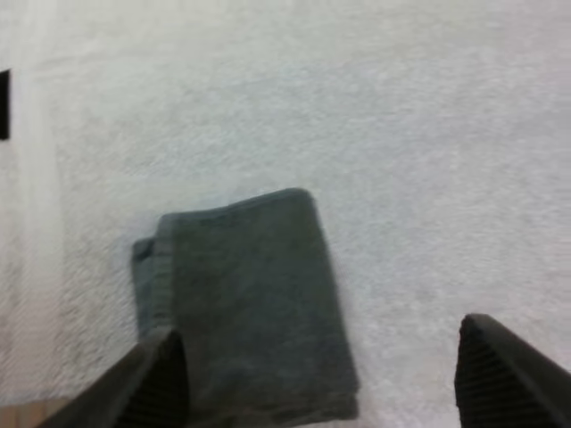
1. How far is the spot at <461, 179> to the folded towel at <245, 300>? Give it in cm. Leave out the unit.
20.8
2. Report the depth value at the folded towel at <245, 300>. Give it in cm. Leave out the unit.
39.0
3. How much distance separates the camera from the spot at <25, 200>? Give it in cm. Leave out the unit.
45.6
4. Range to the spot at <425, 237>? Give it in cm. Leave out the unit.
43.9
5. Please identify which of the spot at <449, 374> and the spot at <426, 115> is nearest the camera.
spot at <449, 374>
